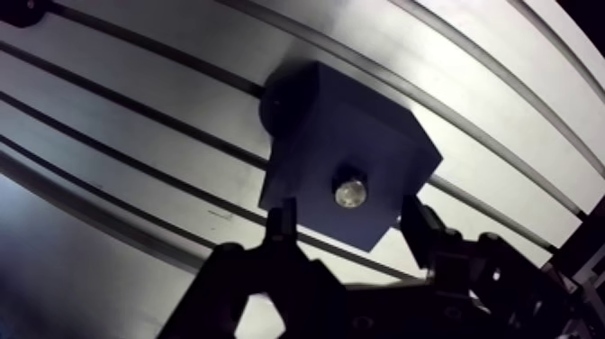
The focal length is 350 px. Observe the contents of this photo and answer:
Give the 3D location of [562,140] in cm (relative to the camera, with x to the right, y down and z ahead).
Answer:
(23.2, -2.8, 22.5)

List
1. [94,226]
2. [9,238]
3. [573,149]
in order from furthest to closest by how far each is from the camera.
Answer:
[9,238], [94,226], [573,149]

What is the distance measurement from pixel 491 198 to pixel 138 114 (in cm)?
29.6

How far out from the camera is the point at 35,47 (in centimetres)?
21.5

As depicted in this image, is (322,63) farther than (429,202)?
No

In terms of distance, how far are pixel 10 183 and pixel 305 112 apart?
0.318m

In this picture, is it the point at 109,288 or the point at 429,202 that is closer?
the point at 429,202

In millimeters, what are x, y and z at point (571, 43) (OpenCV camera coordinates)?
(215, -99, 185)

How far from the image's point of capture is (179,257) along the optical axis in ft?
1.015

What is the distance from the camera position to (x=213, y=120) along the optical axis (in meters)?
0.243

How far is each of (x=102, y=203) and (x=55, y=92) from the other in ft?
0.372

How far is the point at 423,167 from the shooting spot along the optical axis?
17.0 cm

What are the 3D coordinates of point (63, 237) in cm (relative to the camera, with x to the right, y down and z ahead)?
(-23.8, 6.8, 30.3)

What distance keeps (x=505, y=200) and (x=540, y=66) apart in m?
0.120

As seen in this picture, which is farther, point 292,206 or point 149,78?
point 149,78

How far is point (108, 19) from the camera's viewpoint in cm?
20.6

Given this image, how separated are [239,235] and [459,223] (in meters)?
0.194

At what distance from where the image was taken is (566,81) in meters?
0.200

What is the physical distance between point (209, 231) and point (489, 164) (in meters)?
0.243

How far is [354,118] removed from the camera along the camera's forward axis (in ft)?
0.527

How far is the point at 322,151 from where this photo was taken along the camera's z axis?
0.554 ft

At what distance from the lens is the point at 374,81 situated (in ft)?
0.724

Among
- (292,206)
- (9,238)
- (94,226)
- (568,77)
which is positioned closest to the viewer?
(292,206)
